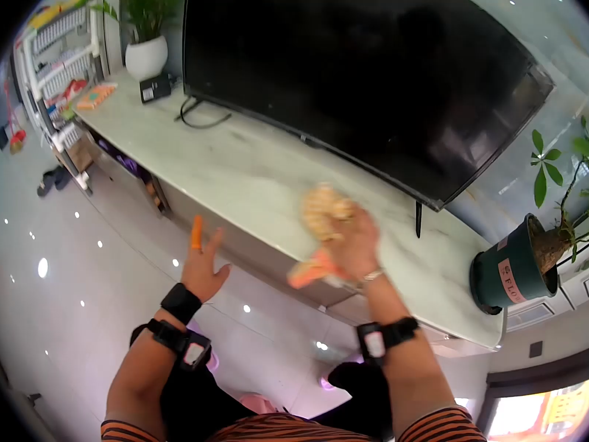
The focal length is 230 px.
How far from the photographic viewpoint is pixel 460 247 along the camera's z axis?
0.484 m

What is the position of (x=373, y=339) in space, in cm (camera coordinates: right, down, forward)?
(10.6, 16.3, 26.7)

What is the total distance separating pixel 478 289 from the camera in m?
0.405

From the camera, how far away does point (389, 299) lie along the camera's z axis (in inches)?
12.13

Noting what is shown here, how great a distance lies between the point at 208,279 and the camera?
0.350 metres

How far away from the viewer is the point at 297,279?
0.383 m

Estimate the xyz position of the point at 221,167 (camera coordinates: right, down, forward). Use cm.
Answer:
(-15.5, -11.1, 45.2)

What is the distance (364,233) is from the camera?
0.372m

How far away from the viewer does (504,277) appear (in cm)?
32.1

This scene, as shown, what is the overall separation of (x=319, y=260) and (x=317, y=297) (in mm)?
305

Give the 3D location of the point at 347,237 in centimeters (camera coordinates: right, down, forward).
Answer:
(8.8, 2.7, 37.3)

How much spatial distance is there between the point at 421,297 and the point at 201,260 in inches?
17.21

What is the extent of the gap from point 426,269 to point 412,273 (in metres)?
0.041

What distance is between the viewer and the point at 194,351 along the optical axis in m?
0.281

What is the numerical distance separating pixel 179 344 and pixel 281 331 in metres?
0.553

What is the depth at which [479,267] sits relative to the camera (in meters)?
0.421
